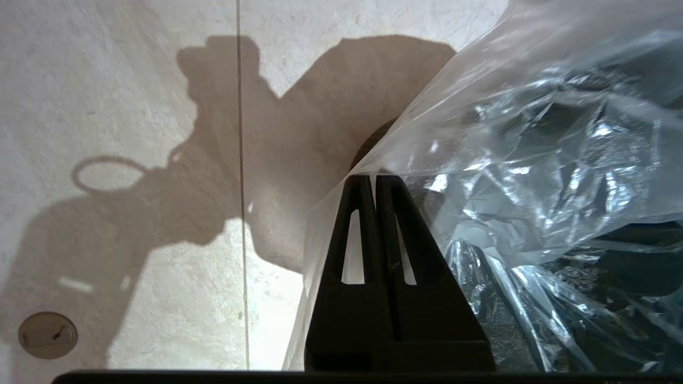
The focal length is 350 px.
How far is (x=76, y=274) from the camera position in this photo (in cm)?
40.3

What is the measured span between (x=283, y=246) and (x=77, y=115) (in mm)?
268

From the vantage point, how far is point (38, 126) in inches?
14.64

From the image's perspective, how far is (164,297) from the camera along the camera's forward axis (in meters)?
0.423

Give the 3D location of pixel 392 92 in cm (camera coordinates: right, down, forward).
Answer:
(6.5, -12.6, 41.7)

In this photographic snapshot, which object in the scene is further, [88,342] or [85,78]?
[88,342]

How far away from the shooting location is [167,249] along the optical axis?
0.413 m

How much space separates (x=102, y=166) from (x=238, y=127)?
0.156 metres

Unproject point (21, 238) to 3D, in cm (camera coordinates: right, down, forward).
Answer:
(-35.3, 4.7, 38.8)

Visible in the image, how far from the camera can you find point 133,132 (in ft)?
1.270

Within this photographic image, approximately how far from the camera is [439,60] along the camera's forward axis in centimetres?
41.7

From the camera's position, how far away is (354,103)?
415 mm

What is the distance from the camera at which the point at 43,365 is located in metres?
0.415

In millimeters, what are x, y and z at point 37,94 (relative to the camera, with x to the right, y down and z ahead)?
(-318, -108, 367)

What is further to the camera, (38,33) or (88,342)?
(88,342)

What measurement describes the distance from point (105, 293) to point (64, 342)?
0.077m

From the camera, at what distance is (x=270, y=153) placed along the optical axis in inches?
16.26

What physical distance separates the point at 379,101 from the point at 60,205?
0.382 meters

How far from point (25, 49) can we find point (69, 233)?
0.198m

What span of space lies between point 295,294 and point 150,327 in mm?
181
